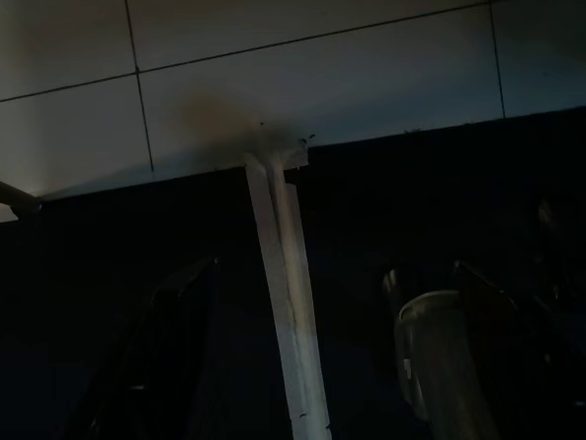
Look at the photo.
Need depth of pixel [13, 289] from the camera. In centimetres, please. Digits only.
68.6
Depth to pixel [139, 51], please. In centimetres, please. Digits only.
65.9
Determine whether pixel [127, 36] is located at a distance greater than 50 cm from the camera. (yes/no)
Yes
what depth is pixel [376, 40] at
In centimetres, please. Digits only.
60.9
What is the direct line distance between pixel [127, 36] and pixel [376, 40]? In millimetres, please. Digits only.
400
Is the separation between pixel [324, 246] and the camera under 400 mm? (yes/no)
No
